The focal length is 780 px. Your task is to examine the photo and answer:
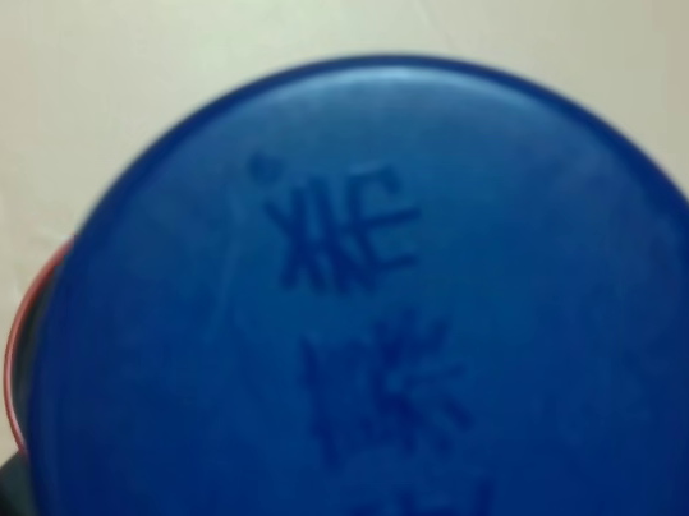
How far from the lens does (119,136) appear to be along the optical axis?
44.5 cm

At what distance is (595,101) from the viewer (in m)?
0.463

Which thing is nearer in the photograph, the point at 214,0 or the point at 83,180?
the point at 83,180

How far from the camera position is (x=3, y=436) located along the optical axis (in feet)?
1.228

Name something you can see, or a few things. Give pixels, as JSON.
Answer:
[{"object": "blue cap", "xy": [379, 333]}]

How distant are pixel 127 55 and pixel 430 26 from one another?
0.608ft

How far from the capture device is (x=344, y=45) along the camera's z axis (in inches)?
18.78

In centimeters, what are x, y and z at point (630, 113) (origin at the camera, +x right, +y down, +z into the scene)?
(16.8, -8.5, 46.0)

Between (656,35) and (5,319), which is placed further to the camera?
(656,35)

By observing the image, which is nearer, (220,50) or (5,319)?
(5,319)

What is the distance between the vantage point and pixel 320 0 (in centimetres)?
49.1

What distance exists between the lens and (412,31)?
0.482 meters

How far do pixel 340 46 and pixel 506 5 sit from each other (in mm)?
109

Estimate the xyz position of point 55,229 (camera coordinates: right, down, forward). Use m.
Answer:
(-0.154, -0.015, 0.419)

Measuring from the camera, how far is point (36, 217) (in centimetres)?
42.2

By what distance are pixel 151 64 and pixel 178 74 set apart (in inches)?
0.71

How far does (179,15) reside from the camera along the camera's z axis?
0.484 metres

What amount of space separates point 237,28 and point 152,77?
0.200 feet
